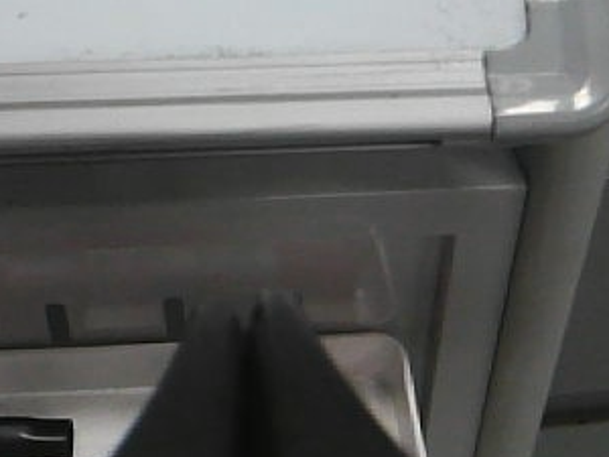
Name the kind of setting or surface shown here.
A metal-framed cart or workstation

The pale post near (605, 88) to the spot at pixel (268, 49), how far? [inches] Return JSON.
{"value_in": 3.1}

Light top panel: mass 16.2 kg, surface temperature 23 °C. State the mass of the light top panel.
16.2 kg

Quick one: depth of the spot at pixel (268, 49)? [inches] Return JSON.
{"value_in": 9.0}

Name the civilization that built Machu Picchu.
The Inca civilization built Machu Picchu.

Estimate the camera's range to the pale post near (605, 88). [inches] Return JSON.
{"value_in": 9.1}

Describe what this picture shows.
Dark gripper fingers point toward a grey metal frame with a rounded corner and a light top panel, with a shallow pale tray and a black object below.

How far away from the viewer does the spot at pixel (240, 98) sit? [inches] Return JSON.
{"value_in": 8.8}

